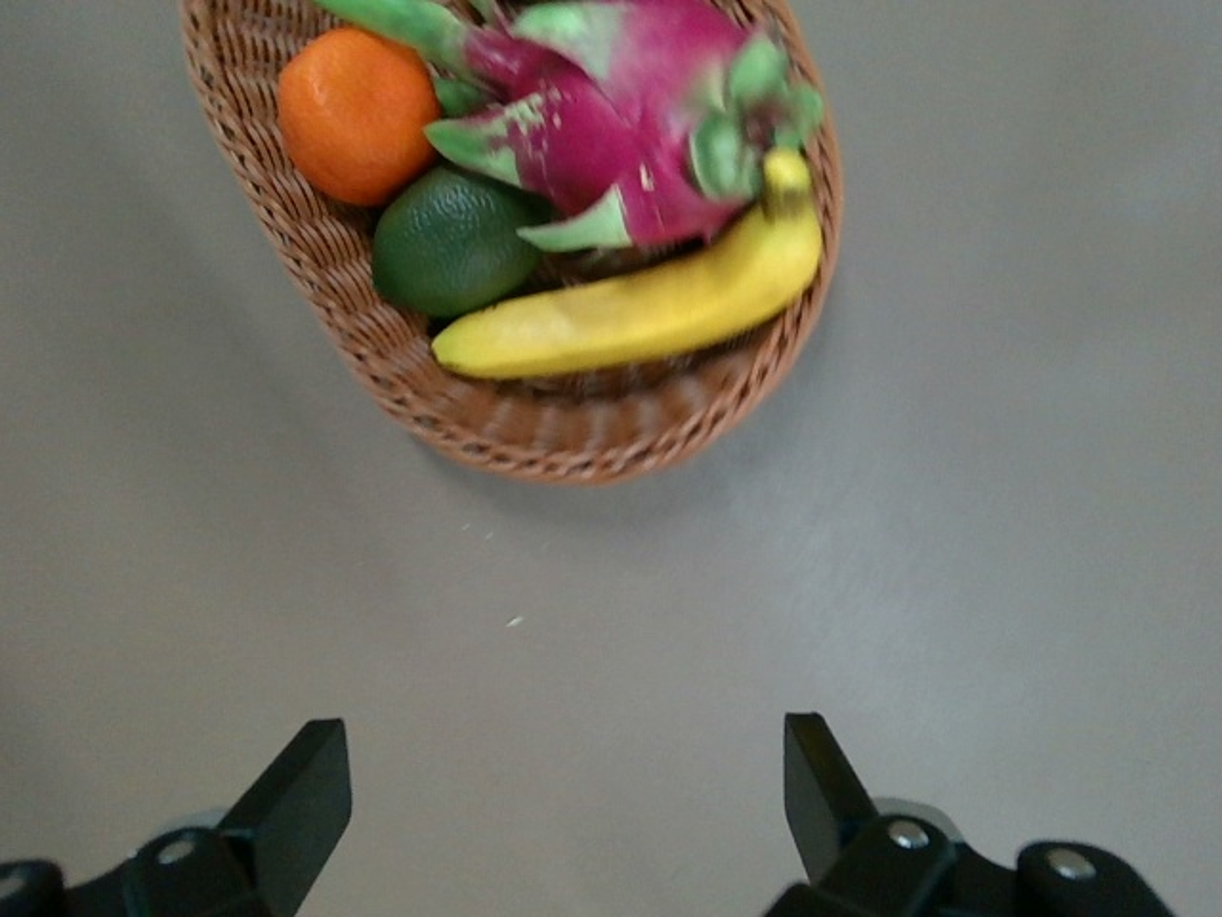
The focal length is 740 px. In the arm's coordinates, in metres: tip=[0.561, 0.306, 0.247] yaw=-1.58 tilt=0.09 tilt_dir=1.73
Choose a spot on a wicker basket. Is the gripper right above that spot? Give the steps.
Wicker basket: at (573, 449)
Going straight down, the gripper lands at: (631, 510)
Error right in the picture ≈ -0.021 m
Error up in the picture ≈ 0.042 m
Picture right, in the arm's axes = (cos(yaw), sin(yaw)) = (cos(-1.58), sin(-1.58)) = (-0.009, -1.000)
Picture up, in the arm's axes = (-sin(yaw), cos(yaw)) = (1.000, -0.009)
Move = error right × picture right + error up × picture up = -0.021 × (-0.009, -1.000) + 0.042 × (1.000, -0.009) = (0.042, 0.021) m
Target = tip + move = (0.561, 0.306) + (0.042, 0.021) = (0.603, 0.327) m
Distance to move = √(0.042² + 0.021²) = 0.047 m
Lined up (within 0.02 m)? 0.047 ≥ 0.02, so no
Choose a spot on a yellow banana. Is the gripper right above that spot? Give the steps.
Yellow banana: at (632, 308)
Going straight down, the gripper lands at: (631, 510)
Error right in the picture ≈ 0.006 m
Error up in the picture ≈ 0.105 m
Picture right, in the arm's axes = (cos(yaw), sin(yaw)) = (cos(-1.58), sin(-1.58)) = (-0.009, -1.000)
Picture up, in the arm's axes = (-sin(yaw), cos(yaw)) = (1.000, -0.009)
Move = error right × picture right + error up × picture up = 0.006 × (-0.009, -1.000) + 0.105 × (1.000, -0.009) = (0.105, -0.007) m
Target = tip + move = (0.561, 0.306) + (0.105, -0.007) = (0.666, 0.299) m
Distance to move = √(0.105² + (-0.007)²) = 0.105 m
Lined up (within 0.02 m)? 0.105 ≥ 0.02, so no
